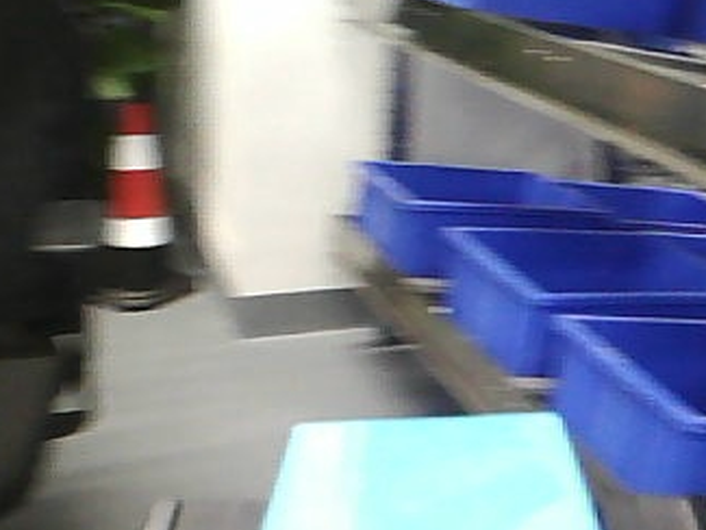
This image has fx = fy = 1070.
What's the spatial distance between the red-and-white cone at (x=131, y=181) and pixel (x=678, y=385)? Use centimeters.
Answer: 80
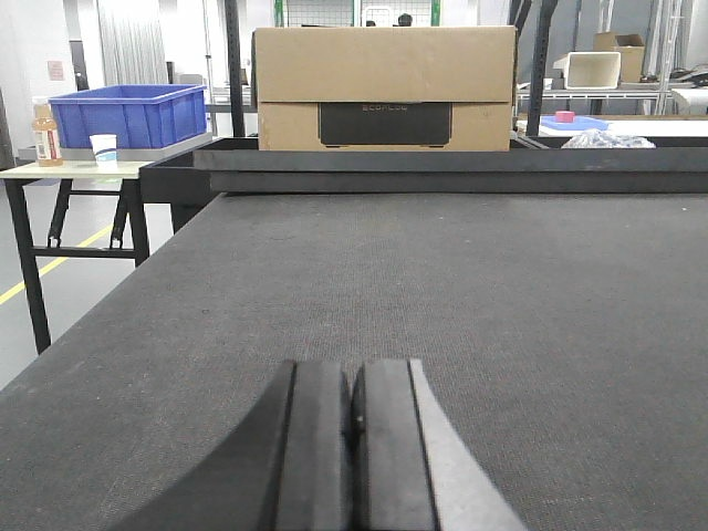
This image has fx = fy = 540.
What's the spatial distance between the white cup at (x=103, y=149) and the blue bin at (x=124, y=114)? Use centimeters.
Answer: 13
